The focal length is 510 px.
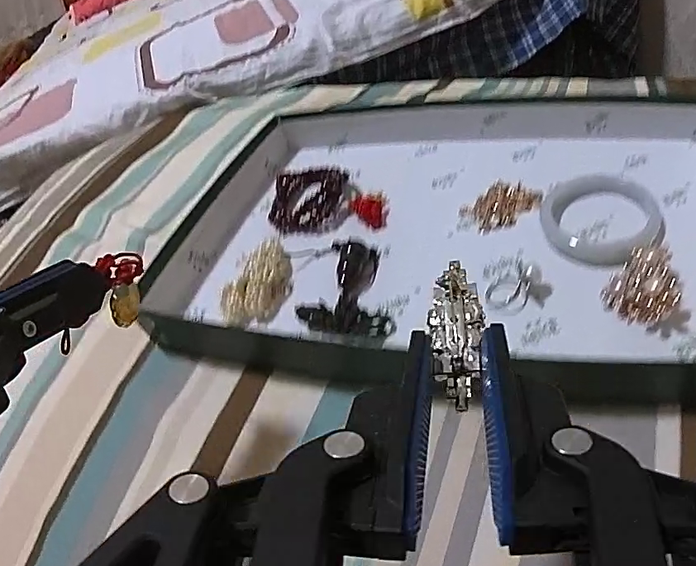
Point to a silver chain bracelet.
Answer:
[457, 330]

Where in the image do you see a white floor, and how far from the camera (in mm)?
(689, 207), 241 mm

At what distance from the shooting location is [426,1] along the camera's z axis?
677 millimetres

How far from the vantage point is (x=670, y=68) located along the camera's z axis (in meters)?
0.80

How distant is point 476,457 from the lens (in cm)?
19.4

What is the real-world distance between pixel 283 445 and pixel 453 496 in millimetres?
81

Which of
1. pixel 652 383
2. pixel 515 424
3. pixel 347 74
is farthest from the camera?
pixel 347 74

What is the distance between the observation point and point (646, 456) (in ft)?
0.55

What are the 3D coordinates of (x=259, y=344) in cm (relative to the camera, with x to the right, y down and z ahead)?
(-4.2, 3.0, 23.9)

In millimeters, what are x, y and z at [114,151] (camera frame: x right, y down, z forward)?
(-298, -150, 571)

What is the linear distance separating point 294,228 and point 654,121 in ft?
0.83

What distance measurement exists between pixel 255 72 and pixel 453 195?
0.46 m

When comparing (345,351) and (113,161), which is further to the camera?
(113,161)

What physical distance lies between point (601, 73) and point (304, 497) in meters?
1.07

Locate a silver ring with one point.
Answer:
(511, 290)

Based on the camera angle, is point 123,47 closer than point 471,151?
No

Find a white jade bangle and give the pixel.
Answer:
(599, 216)

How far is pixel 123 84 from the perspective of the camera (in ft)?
2.20

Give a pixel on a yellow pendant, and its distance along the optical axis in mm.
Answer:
(122, 309), 186 mm

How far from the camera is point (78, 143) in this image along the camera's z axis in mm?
620

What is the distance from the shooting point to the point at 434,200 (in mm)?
315

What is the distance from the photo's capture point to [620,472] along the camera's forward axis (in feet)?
0.21

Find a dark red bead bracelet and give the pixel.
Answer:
(310, 198)
